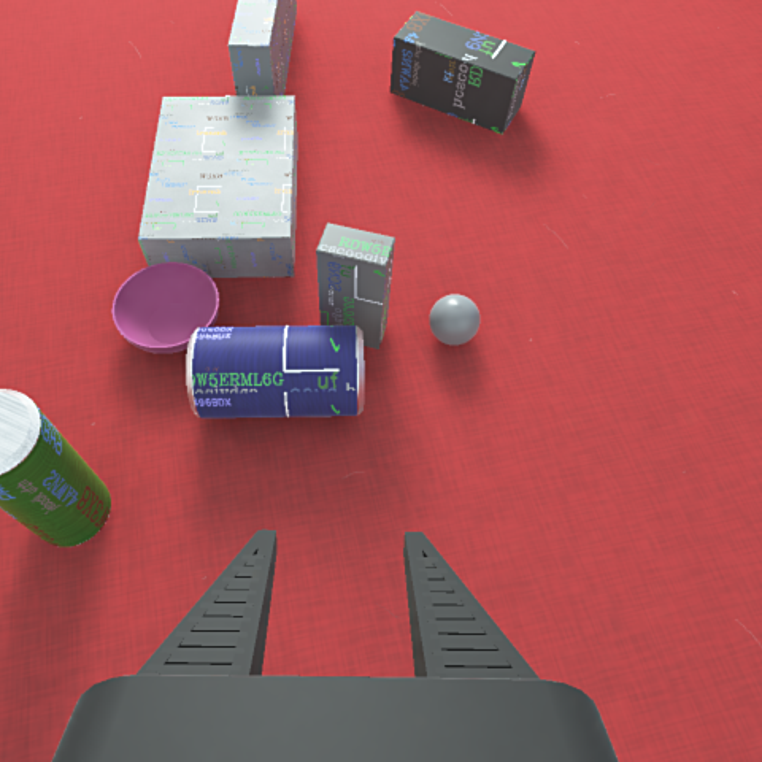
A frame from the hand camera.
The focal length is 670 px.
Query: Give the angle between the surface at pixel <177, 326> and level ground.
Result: 0°.
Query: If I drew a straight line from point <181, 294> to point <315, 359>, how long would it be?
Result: 16 cm.
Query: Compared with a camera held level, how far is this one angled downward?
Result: 60°.
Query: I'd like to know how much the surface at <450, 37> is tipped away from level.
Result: 0°.
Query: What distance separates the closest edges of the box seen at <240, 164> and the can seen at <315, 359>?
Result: 8 cm.
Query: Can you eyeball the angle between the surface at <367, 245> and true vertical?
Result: 90°.
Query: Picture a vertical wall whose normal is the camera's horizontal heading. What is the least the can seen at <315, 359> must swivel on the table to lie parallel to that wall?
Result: 3°.
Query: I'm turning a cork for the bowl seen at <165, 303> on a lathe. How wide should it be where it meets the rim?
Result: 8 cm.
